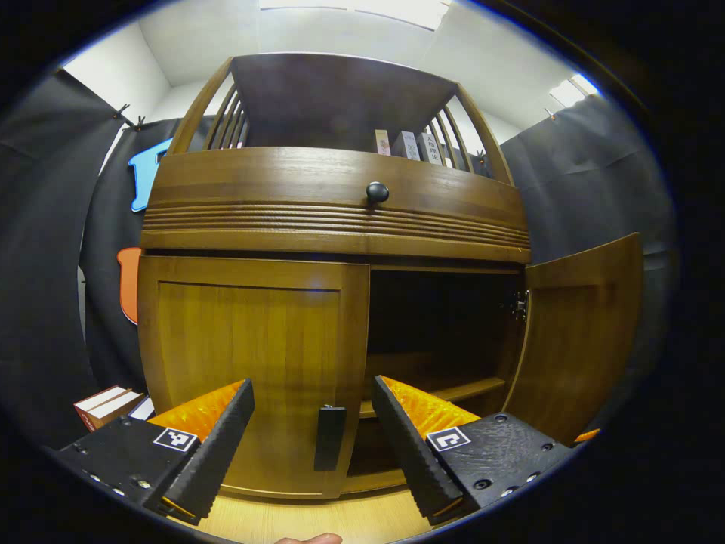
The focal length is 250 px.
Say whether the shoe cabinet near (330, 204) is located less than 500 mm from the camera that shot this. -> yep
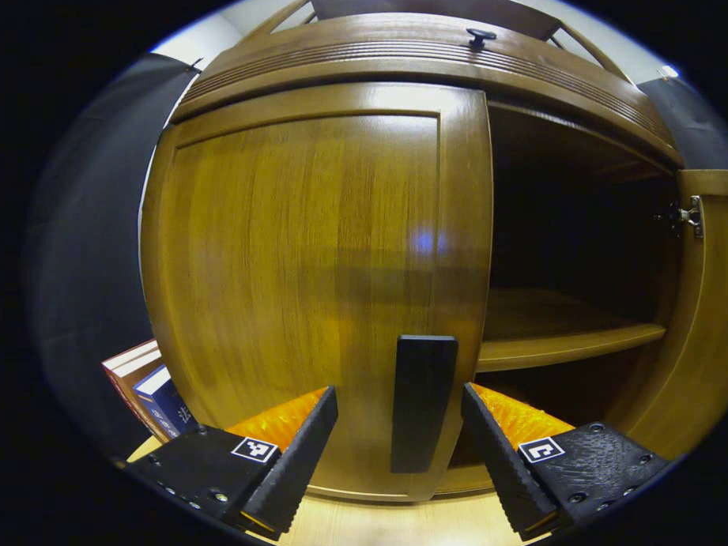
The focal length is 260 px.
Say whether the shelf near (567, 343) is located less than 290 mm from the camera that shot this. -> yep
